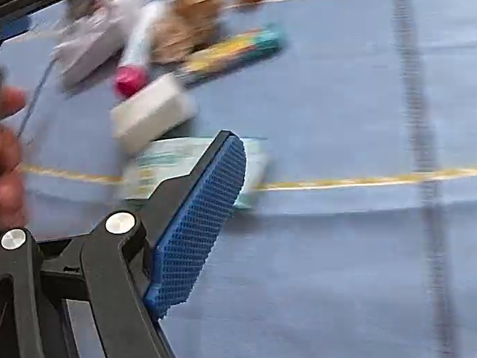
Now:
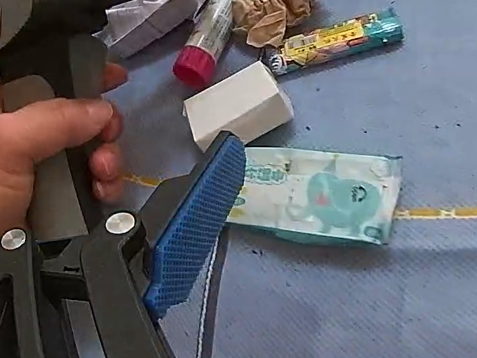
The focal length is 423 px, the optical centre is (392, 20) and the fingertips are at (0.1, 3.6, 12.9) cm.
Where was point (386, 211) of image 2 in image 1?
[250, 181]
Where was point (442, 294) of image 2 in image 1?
[302, 253]
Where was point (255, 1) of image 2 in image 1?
[164, 25]
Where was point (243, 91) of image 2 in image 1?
[153, 98]
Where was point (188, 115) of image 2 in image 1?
[113, 121]
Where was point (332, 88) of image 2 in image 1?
[227, 90]
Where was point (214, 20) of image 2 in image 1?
[138, 44]
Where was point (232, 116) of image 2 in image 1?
[141, 118]
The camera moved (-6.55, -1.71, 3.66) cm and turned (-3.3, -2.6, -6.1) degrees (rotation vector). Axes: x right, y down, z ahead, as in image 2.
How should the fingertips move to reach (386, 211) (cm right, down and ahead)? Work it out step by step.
Match in image 1: (250, 181)
Lens distortion: too large to triangulate
Estimated depth ≈ 16.1 cm
Right of the camera ≈ -0.2 cm
Down from the camera ≈ 7.9 cm
From the fingertips = (right, down, depth) − fingertips = (-0.2, 7.9, 16.1) − (0.1, 3.6, 12.9) = (-0.3, 4.3, 3.2) cm
Between the fingers? no
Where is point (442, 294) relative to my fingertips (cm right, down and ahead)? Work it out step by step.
Match in image 1: (302, 253)
Lens distortion: too large to triangulate
Estimated depth ≈ 14.5 cm
Right of the camera ≈ 2.0 cm
Down from the camera ≈ 11.2 cm
From the fingertips = (right, down, depth) − fingertips = (2.0, 11.2, 14.5) − (0.1, 3.6, 12.9) = (1.9, 7.6, 1.6) cm
Between the fingers? no
